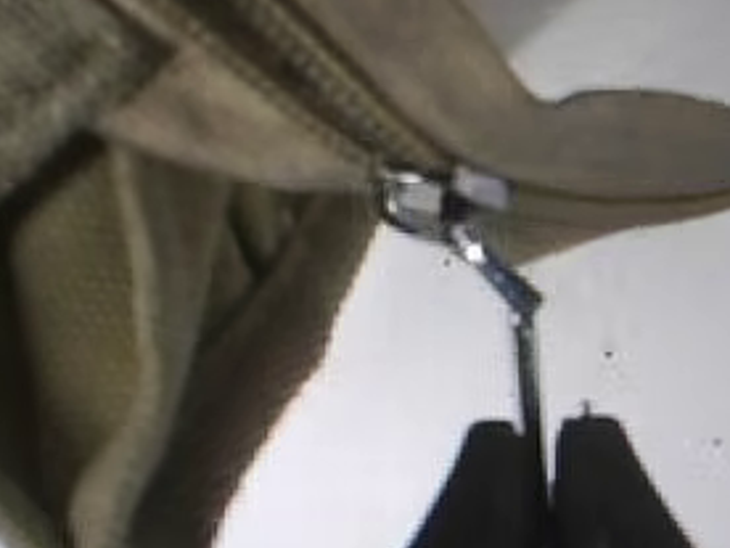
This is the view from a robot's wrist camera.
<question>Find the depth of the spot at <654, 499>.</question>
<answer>Estimated at 100 mm.</answer>
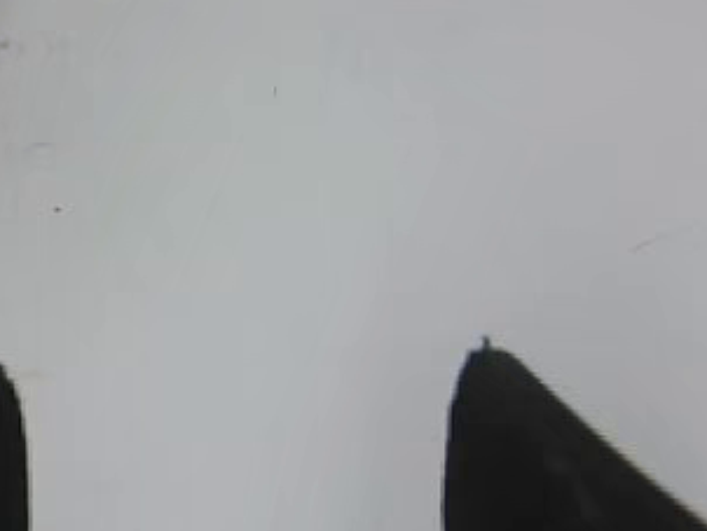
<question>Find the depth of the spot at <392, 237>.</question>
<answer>Estimated at 390 mm.</answer>
